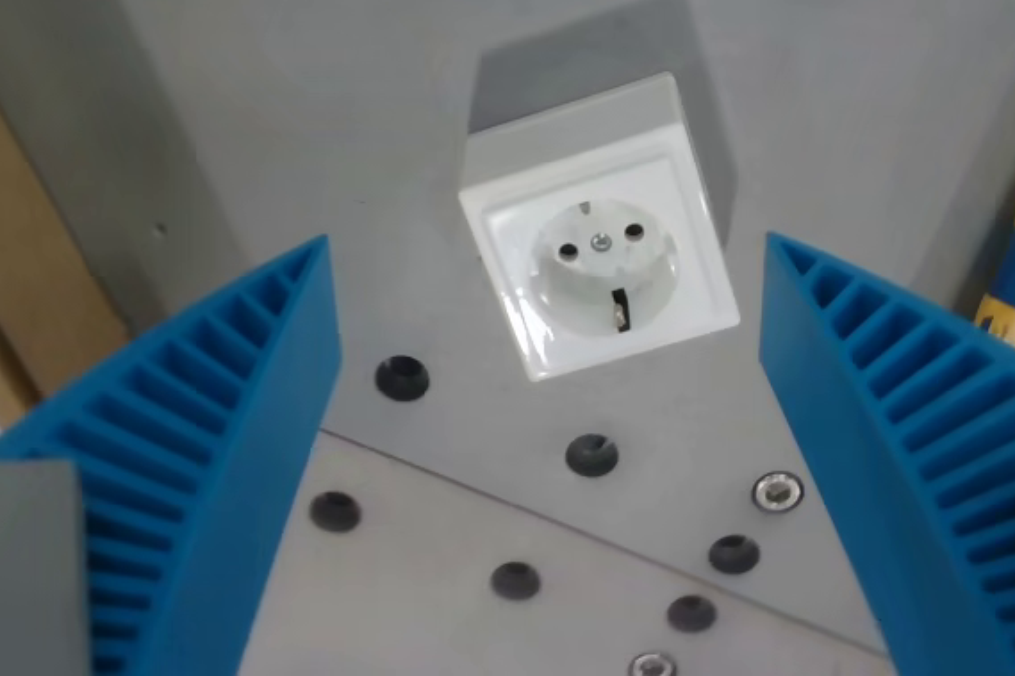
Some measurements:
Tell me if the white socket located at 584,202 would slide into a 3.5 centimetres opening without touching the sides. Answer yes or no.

no

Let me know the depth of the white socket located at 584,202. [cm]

Roughly 27.9 centimetres from the viewpoint.

